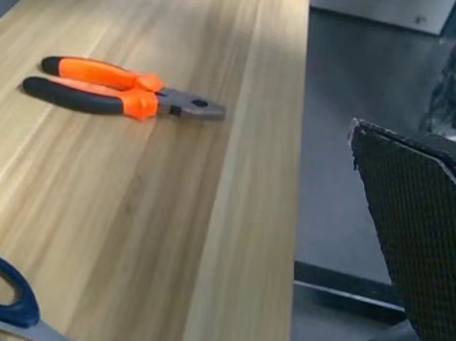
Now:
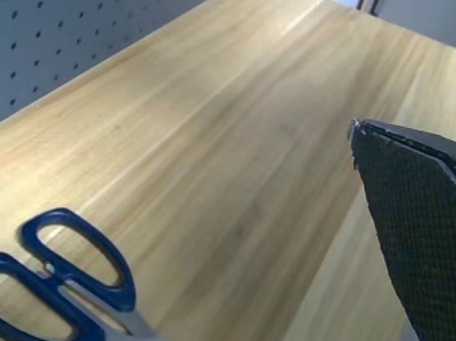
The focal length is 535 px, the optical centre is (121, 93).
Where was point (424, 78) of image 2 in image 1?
[265, 13]
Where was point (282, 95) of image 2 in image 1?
[141, 57]
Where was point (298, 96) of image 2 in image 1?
[156, 55]
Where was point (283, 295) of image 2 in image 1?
[183, 258]
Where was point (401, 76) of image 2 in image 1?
[245, 14]
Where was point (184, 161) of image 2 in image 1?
[58, 149]
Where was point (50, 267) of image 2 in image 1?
out of view
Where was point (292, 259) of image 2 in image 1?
[183, 220]
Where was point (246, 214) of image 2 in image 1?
[131, 188]
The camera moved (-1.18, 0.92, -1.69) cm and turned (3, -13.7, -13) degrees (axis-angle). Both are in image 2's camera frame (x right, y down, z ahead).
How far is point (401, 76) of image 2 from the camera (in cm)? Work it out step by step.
In image 1: (245, 14)
Lens distortion: small
With the camera's turn undone = (245, 14) rotated by (-3, 13.7, 13) degrees = (402, 84)
Parallax in y = 84 - 76 = 8 px, too small to triangulate
Depth ~ 55.7 cm
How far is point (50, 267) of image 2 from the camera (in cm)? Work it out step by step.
In image 1: out of view, so can't triangulate
Depth ~ 31.1 cm
